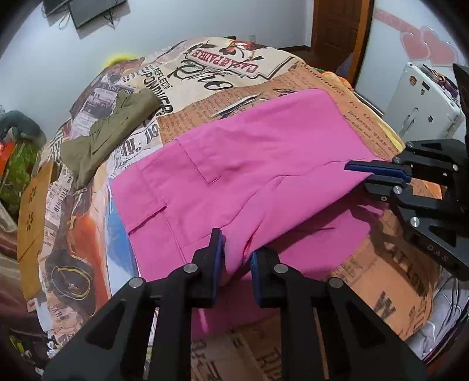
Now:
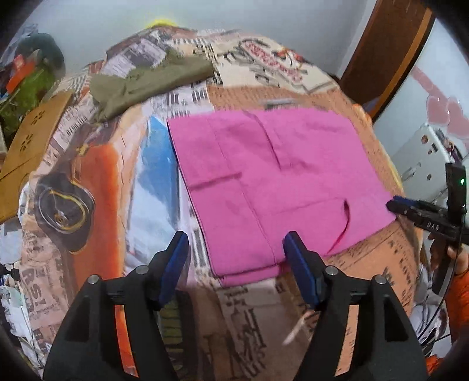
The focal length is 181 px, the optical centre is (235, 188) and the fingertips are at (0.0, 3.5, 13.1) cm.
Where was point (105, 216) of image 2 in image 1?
[101, 282]
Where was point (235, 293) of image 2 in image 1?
[196, 348]
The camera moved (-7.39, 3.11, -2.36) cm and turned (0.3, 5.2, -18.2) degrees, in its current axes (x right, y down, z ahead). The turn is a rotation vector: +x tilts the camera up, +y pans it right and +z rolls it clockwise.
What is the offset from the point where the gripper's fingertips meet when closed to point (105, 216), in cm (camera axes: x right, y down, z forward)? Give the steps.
Same point in image 1: (101, 282)
Lens distortion: too large to triangulate
Estimated depth ≈ 18.1 cm
Right of the camera ≈ -16.2 cm
Down from the camera ≈ 3.5 cm
From the fingertips = (right, down, depth) − fingertips = (-16.2, 3.5, 18.1) − (0.0, 3.5, 13.1) = (-16.2, 0.0, 5.0) cm
Would closing now pinch that exact spot? no
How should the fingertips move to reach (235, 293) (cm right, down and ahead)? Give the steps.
Same point in image 1: (196, 348)
Lens distortion: too large to triangulate
Estimated depth ≈ 11.2 cm
Right of the camera ≈ 0.0 cm
Down from the camera ≈ 7.4 cm
From the fingertips = (right, down, depth) − fingertips = (0.0, 7.4, 11.2) − (0.0, 3.5, 13.1) = (0.0, 3.9, -1.9) cm
Would closing now pinch that exact spot? no
